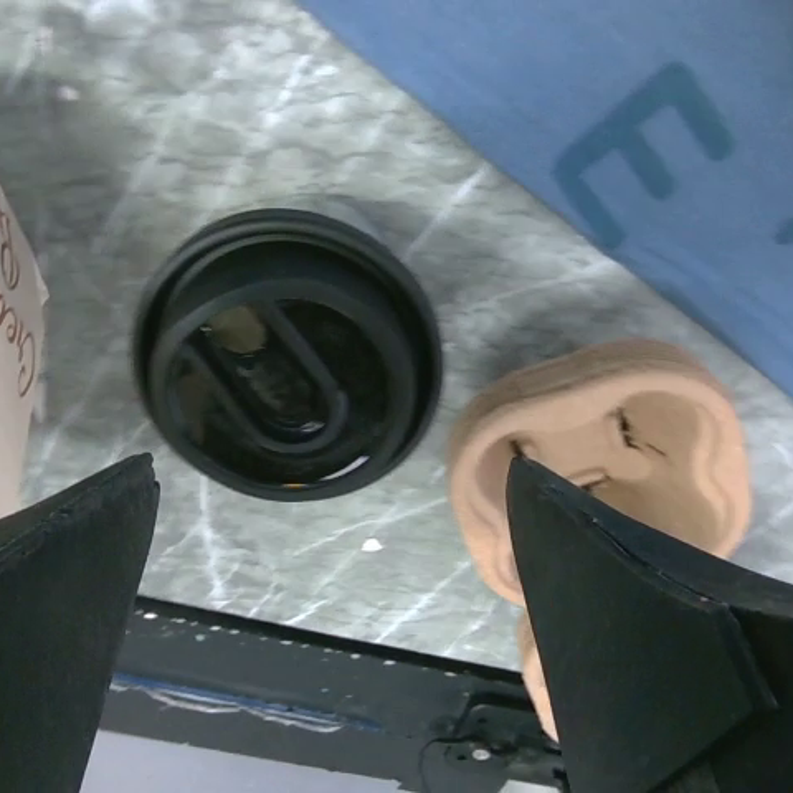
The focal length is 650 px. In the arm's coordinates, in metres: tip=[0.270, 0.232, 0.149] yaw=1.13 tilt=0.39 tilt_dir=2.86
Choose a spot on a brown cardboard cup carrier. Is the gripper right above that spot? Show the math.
Brown cardboard cup carrier: pixel (626, 420)
Where the gripper would land: (339, 410)
Offset right in the picture ≈ 0.111 m
Offset up in the picture ≈ -0.049 m
Picture right, in the arm's axes = (cos(yaw), sin(yaw)) = (cos(1.13), sin(1.13)) = (0.427, 0.904)
Picture up, in the arm's axes = (-sin(yaw), cos(yaw)) = (-0.904, 0.427)
Move = offset right · picture right + offset up · picture up = 0.111 · (0.427, 0.904) + (-0.049) · (-0.904, 0.427) = (0.092, 0.079) m
Goal = tip + move = (0.270, 0.232) + (0.092, 0.079) = (0.362, 0.311) m
Distance to move = √(0.092² + 0.079²) = 0.121 m
Lined up (within 0.02 m)? 0.121 ≥ 0.02, so no
